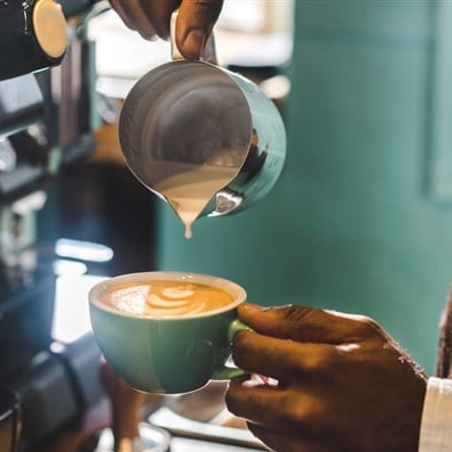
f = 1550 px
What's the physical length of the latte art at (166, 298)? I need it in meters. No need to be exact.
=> 0.08 m
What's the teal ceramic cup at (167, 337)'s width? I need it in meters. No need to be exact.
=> 0.08 m
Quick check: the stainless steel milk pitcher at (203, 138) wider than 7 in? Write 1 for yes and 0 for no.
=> 0
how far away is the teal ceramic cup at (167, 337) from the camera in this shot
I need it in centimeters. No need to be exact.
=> 91 cm
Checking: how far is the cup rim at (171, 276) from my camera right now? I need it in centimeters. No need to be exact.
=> 99 cm
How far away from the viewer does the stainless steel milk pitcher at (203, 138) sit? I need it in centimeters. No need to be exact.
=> 104 cm
